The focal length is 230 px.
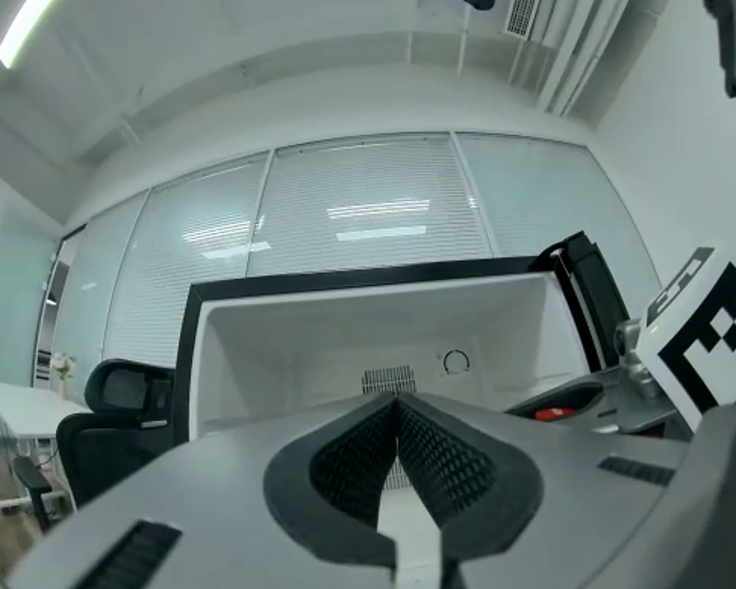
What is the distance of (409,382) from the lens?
13.97 inches

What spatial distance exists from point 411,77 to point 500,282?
1.943m

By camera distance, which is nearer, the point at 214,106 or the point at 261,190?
the point at 261,190

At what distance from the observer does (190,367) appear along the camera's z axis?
0.580 feet

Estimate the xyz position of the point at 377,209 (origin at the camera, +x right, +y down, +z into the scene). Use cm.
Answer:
(4.0, -37.4, 97.0)

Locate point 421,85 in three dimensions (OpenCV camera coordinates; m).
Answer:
(0.351, -1.493, 1.240)

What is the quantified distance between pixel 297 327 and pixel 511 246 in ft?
3.088

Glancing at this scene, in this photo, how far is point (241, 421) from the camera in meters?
0.218

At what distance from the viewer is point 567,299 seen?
18.6cm

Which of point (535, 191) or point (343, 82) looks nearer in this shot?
point (535, 191)

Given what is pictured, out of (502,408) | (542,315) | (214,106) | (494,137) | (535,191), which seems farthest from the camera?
(214,106)

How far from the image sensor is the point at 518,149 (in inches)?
39.96

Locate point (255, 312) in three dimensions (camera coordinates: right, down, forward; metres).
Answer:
(-0.106, 0.018, 0.208)

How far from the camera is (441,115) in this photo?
1.120 meters

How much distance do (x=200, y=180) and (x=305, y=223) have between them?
2.937 feet

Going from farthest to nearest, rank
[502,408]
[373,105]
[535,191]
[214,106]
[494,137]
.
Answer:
[214,106] > [373,105] > [494,137] > [535,191] > [502,408]

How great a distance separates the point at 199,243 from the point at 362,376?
3.757 ft

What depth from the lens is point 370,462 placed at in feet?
0.272

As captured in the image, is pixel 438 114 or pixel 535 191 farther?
pixel 438 114

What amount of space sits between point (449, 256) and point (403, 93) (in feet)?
4.186

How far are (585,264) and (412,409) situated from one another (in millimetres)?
222

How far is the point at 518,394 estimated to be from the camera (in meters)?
0.266

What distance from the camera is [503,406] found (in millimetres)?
303
